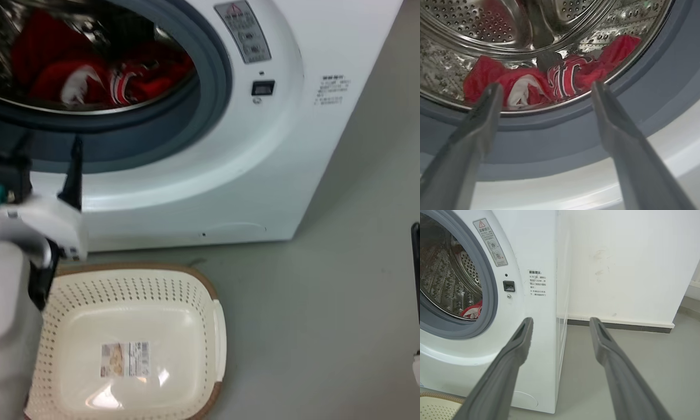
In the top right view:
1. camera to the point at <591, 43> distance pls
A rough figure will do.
~53 cm
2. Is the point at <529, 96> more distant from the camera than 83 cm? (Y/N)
N
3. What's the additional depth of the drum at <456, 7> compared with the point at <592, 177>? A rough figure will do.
~18 cm
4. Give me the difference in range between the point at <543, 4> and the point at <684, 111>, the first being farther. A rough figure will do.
~28 cm
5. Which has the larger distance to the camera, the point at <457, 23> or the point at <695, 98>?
The point at <457, 23>
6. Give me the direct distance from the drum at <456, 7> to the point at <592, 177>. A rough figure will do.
~45 cm
